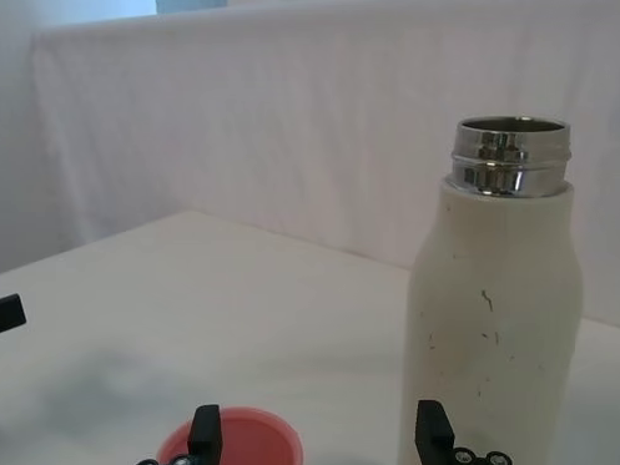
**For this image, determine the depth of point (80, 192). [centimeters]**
about 101.9 cm

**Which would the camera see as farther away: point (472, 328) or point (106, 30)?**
point (106, 30)

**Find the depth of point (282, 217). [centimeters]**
about 68.6 cm

